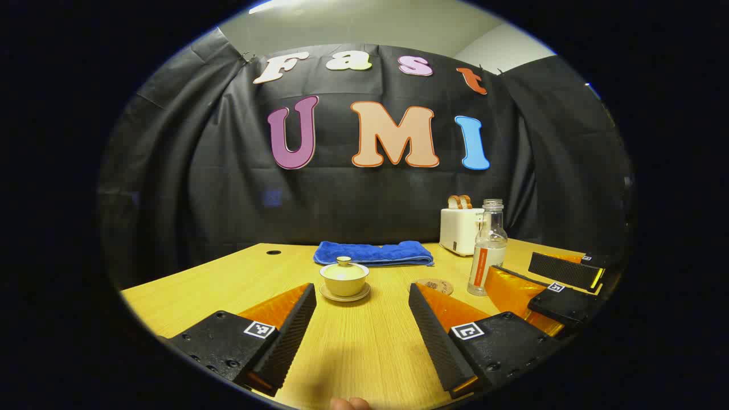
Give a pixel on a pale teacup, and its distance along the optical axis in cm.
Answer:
[344,278], 26.3 cm

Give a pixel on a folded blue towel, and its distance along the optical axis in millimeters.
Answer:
(373, 253), 476 millimeters

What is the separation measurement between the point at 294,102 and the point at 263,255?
0.710m

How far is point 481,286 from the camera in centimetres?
23.8

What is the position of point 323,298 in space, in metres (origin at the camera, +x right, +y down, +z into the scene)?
(-0.071, 0.179, 0.281)

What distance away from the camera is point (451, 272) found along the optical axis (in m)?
0.376

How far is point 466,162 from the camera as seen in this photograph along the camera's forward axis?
65.5 cm

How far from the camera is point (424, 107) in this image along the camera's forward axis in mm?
637

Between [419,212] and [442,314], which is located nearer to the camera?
[442,314]

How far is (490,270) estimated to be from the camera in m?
0.127

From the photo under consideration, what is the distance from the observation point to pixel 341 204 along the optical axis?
0.668 metres

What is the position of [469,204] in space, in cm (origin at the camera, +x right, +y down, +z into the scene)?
(34.9, -1.8, 53.1)

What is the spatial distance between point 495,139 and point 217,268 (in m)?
1.204

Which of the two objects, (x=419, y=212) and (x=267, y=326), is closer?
(x=267, y=326)

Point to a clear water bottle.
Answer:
(487,247)

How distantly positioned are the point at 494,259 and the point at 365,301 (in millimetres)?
231

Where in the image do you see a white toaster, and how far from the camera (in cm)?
(459, 229), 48.9 cm

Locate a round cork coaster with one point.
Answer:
(434, 285)

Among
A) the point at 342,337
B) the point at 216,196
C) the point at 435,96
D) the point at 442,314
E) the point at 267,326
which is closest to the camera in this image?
the point at 267,326

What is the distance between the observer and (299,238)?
0.682 meters

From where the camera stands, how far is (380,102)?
24.74 inches

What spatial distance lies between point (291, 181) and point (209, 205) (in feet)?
1.288

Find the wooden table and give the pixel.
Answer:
[188, 287]
